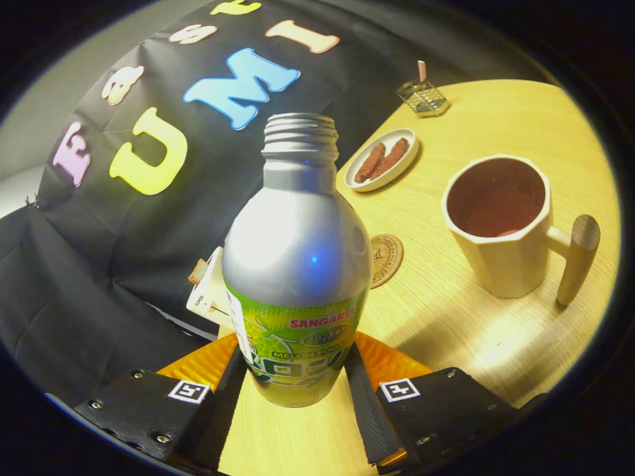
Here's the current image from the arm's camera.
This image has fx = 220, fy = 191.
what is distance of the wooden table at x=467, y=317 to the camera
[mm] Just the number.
173
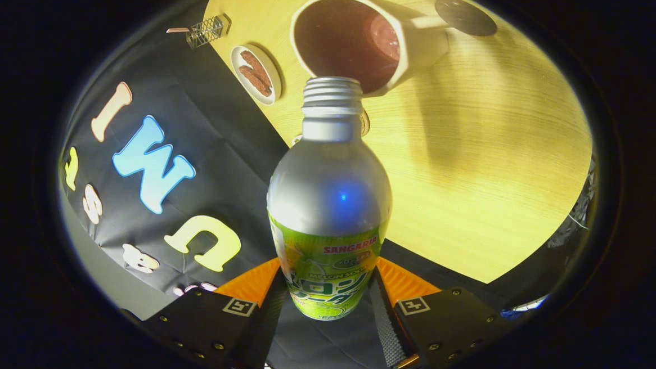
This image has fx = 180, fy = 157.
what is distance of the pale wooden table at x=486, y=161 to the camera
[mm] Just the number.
164
